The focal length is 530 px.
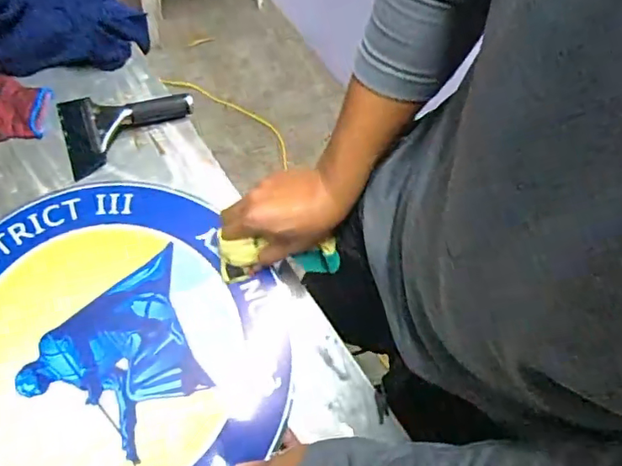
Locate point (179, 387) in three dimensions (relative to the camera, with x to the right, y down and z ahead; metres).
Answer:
(-0.133, 0.157, 0.528)

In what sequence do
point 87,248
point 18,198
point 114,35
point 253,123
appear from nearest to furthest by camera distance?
point 87,248, point 18,198, point 114,35, point 253,123

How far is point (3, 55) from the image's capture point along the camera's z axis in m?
0.695

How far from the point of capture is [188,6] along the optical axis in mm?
1779

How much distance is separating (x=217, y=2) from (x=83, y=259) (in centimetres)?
149.8

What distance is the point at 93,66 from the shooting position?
73.7 cm

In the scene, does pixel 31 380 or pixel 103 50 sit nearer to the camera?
pixel 31 380

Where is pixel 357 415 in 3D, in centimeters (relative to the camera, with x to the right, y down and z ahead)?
(5.1, 20.6, 60.1)

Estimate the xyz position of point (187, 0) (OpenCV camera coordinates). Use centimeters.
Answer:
(-42.3, -79.5, 178.1)

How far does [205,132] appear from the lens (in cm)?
159.3

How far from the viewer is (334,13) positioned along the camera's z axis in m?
1.791

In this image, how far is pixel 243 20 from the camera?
182.2cm

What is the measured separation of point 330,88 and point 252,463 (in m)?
1.443

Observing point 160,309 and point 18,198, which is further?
point 18,198

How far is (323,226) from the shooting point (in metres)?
0.516

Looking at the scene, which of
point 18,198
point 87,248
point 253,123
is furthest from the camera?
point 253,123

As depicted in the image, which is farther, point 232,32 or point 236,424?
point 232,32

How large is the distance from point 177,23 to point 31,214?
4.415 feet

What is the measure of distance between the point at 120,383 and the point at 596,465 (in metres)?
0.409

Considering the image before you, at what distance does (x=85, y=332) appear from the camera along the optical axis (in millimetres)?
536

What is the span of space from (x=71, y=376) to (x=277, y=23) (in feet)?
5.250

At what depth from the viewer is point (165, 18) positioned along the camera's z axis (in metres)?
1.720

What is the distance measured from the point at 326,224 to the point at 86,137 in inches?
14.80
